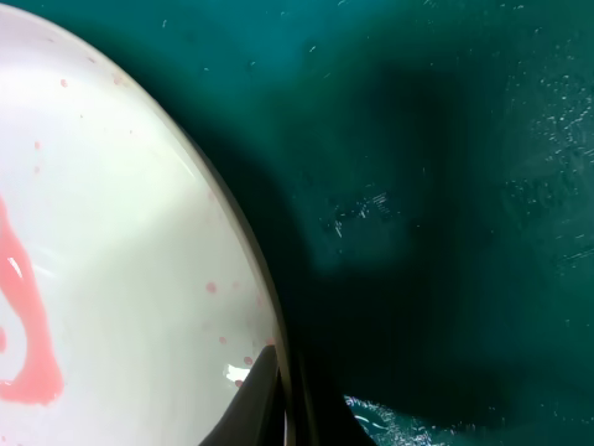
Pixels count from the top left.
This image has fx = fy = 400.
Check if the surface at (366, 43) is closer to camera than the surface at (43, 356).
Yep
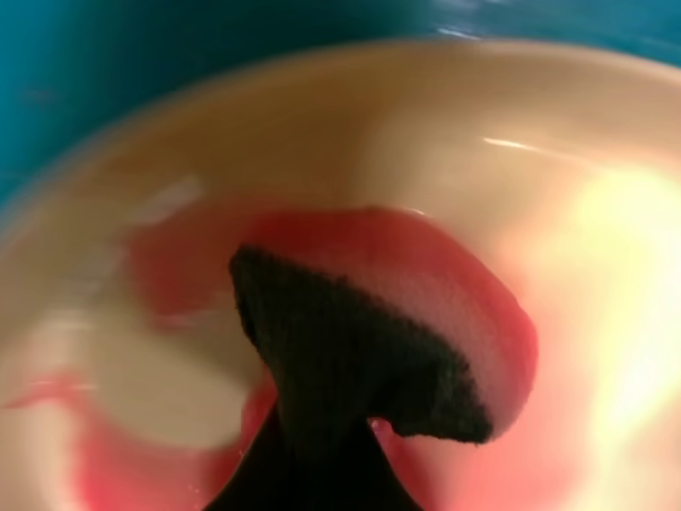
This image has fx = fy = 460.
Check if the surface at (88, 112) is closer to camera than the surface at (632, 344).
Yep
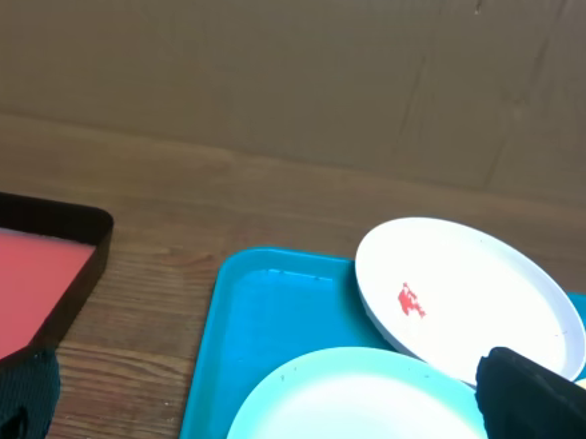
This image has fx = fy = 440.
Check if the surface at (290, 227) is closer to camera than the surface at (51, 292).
Nope
